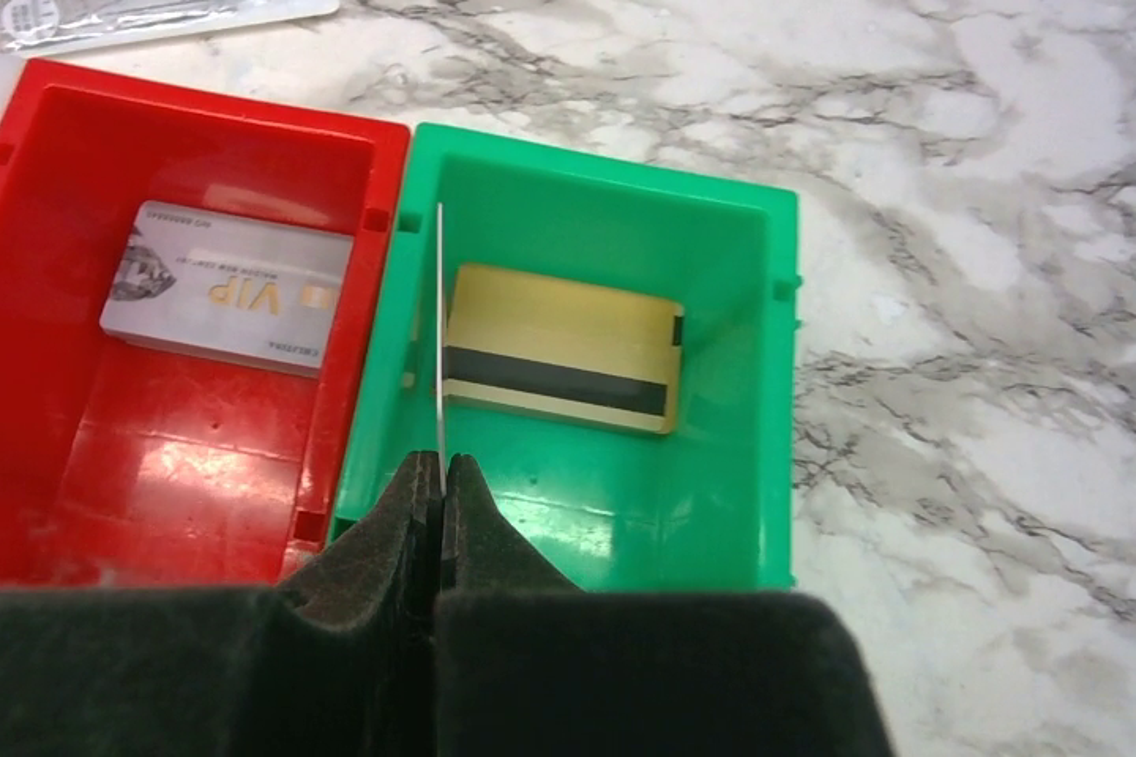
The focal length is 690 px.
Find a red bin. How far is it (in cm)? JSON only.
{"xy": [209, 101], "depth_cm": 21.1}
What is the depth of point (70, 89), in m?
0.206
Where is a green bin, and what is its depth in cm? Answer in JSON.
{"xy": [619, 182], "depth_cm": 20.8}
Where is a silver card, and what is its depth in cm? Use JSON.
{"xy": [227, 284], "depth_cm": 25.4}
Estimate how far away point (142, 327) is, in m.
0.248
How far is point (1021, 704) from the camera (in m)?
0.247
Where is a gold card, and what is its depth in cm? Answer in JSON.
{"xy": [564, 347], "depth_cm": 25.7}
